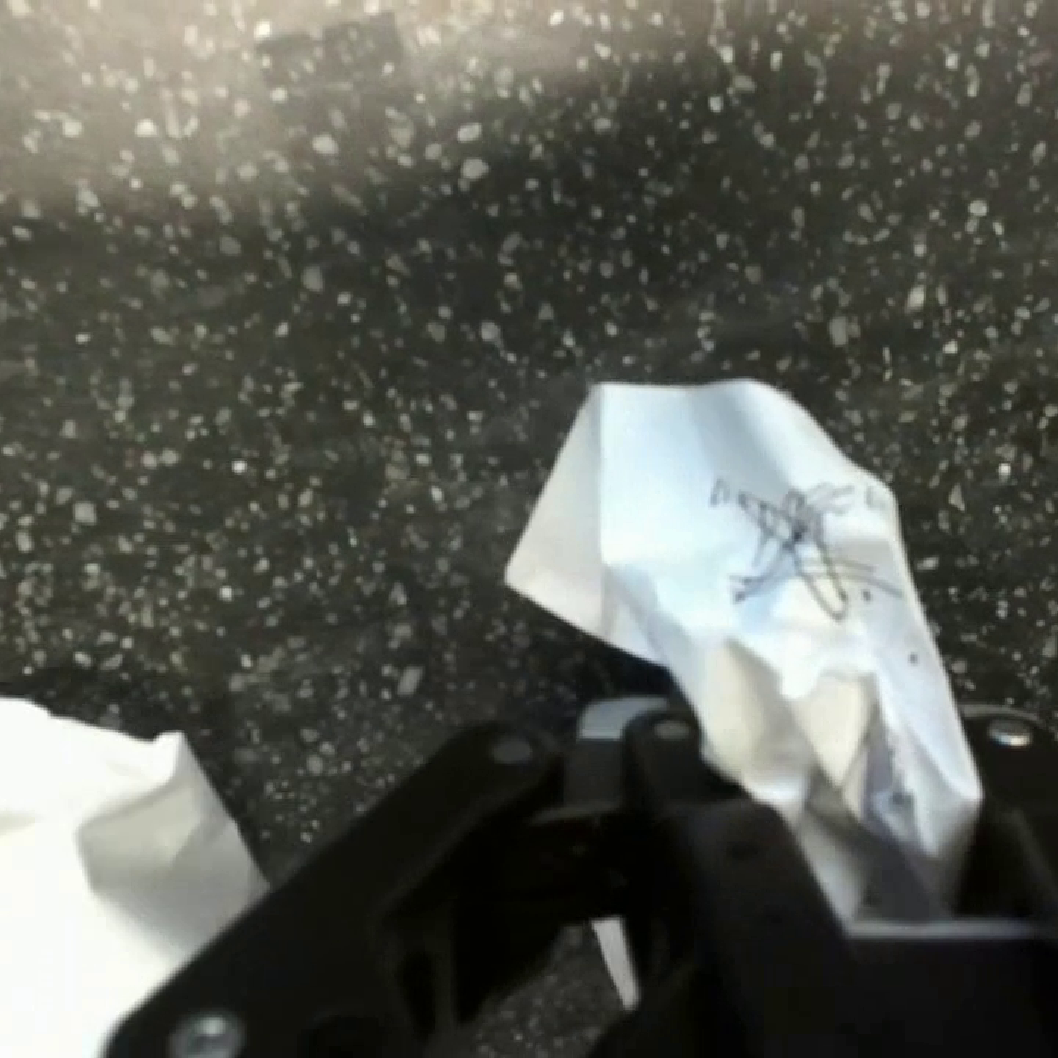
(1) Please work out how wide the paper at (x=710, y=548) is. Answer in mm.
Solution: The paper at (x=710, y=548): about 35 mm.
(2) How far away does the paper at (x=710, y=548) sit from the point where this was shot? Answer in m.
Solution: About 0.138 m.
